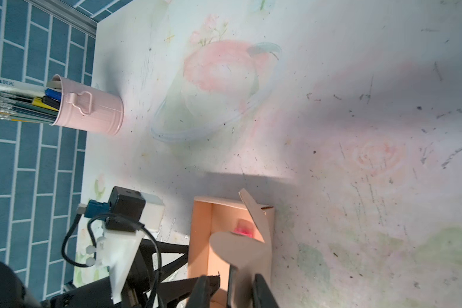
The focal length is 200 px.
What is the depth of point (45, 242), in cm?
56.0
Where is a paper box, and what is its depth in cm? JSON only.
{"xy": [208, 261], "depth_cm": 28.5}
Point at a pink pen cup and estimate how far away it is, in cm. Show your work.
Pixel: (91, 110)
Opposite edges: (82, 129), (89, 86)
Size in pixels = √((89 − 82)² + (129 − 86)²) = 44 px
True size ≈ 8.7 cm
Depth = focal length × true size ÷ size in pixels = 200 × 8.7 ÷ 44 = 39.5 cm
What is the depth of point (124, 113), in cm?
46.8
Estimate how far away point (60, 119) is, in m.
0.39
